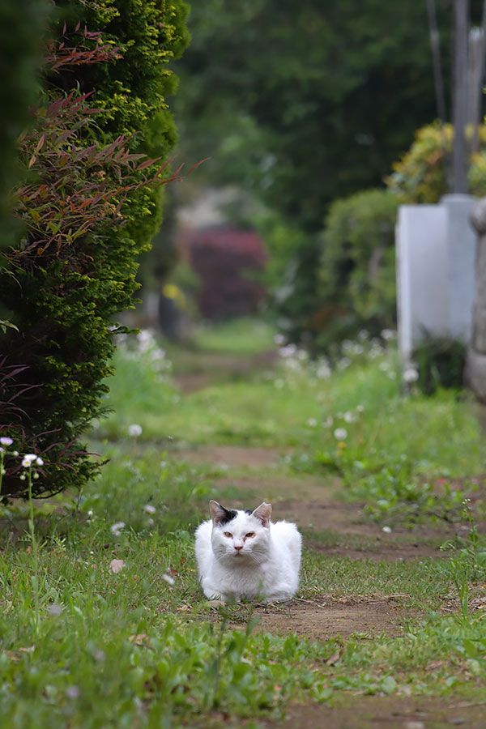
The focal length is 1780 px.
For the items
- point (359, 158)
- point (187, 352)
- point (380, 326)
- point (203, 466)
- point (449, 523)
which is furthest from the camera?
point (187, 352)

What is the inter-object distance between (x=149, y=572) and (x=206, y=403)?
19.2m

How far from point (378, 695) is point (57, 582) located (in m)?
2.37

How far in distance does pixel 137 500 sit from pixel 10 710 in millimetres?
6485

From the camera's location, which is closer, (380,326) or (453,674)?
(453,674)

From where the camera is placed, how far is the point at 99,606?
744 cm

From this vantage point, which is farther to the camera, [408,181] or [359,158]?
[359,158]

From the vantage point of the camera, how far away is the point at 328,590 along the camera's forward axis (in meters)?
8.87

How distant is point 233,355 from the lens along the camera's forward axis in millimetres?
53219

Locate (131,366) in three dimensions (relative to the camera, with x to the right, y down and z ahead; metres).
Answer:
(-1.54, 0.03, 24.69)

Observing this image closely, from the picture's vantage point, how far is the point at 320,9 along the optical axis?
37719 mm

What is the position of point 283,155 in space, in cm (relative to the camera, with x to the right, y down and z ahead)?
(90, -459, 3922)

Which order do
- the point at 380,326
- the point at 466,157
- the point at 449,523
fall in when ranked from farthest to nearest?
1. the point at 380,326
2. the point at 466,157
3. the point at 449,523

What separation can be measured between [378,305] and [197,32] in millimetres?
11642

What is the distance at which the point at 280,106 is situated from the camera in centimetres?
3837

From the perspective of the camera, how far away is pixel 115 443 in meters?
18.4

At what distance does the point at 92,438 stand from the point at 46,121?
11.2 metres

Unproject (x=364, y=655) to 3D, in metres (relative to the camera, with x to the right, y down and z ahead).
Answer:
(0.45, 1.08, 6.64)

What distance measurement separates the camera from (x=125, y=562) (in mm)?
8937

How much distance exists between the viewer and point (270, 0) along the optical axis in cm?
3828

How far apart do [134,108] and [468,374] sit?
1140 centimetres

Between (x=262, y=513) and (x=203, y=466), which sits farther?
(x=203, y=466)

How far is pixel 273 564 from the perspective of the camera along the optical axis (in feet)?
27.5
